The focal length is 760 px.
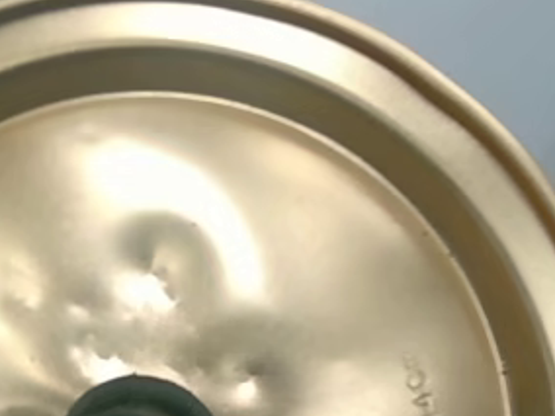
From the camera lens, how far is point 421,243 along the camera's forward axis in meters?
0.158

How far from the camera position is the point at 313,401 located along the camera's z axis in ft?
0.487

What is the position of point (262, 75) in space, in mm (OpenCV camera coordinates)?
(-3, -26, 156)

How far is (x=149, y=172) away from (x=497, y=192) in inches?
2.70

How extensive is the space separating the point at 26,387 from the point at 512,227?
100 mm

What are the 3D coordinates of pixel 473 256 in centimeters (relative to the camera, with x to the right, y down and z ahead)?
(3.9, 1.0, 15.5)

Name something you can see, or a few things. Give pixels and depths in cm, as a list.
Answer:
- lid [356,309]: 15.3 cm

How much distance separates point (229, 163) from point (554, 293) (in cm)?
6.8

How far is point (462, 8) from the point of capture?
45.5 cm

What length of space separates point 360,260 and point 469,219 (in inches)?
0.89

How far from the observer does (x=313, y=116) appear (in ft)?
0.521

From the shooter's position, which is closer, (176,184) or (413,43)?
(176,184)

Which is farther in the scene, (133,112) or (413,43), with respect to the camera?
(413,43)

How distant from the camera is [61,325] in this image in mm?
147

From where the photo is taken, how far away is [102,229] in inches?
5.98

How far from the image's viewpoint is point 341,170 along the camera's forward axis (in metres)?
0.159

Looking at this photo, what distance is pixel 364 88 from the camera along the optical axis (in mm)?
155
